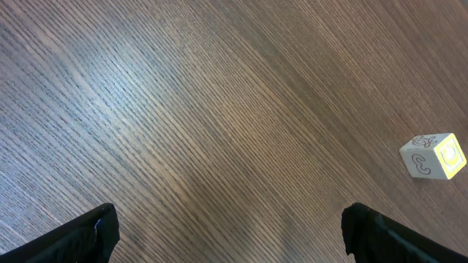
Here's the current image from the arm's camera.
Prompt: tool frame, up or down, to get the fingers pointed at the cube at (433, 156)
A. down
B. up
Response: A. down

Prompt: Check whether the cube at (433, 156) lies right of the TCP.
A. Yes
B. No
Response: A. Yes

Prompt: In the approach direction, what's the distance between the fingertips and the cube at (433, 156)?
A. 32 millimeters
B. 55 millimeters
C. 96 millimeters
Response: C. 96 millimeters

